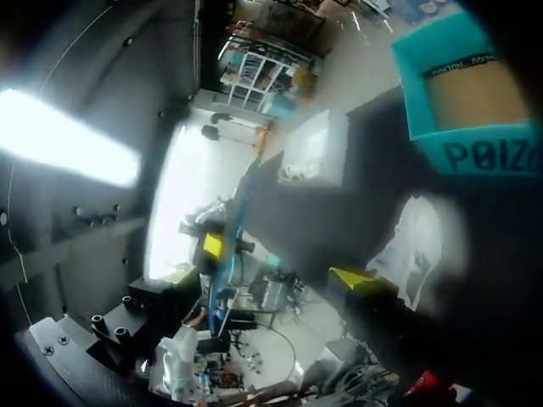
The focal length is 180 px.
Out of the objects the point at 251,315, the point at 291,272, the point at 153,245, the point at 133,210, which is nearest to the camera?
the point at 291,272

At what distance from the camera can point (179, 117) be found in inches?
169.70

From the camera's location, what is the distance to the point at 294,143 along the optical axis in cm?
81.4

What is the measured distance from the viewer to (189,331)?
1.485 feet

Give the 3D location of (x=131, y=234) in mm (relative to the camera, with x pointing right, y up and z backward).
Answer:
(-3849, -821, -4078)

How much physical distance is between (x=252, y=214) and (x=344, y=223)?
1187 mm

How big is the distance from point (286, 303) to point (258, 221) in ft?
4.264

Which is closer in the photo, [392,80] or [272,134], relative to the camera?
[392,80]

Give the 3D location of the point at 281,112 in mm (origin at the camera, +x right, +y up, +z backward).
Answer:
(342, 2046, -3535)

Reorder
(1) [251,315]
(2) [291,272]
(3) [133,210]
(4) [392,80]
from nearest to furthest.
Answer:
(4) [392,80] < (2) [291,272] < (1) [251,315] < (3) [133,210]

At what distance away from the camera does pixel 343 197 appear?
563mm

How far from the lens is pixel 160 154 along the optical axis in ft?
13.939

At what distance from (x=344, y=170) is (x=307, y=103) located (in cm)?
286.7

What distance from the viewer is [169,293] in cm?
7.1

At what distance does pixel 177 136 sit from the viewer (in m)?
4.338

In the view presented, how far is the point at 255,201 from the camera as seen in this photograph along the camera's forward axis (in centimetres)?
163.8

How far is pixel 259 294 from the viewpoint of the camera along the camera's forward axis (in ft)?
6.668

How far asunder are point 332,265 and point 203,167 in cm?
465.4

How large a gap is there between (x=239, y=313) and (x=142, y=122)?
4346mm

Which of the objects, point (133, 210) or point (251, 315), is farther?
point (133, 210)

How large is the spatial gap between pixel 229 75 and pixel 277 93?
125.3cm

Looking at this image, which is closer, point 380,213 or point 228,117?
point 380,213

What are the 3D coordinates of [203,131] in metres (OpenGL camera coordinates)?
(-1.639, 1.949, -4.237)
